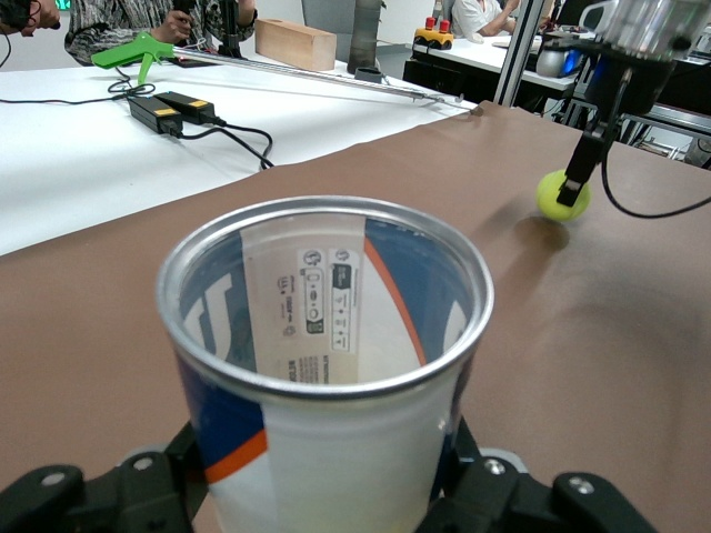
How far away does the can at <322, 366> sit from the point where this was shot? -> About 7.1 in.
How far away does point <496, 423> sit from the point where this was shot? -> About 12.6 in.
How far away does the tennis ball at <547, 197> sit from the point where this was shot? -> About 23.2 in.
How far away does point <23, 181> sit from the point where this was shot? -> About 21.0 in.
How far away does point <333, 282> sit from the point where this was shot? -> About 6.4 in.
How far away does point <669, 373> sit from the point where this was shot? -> About 15.1 in.
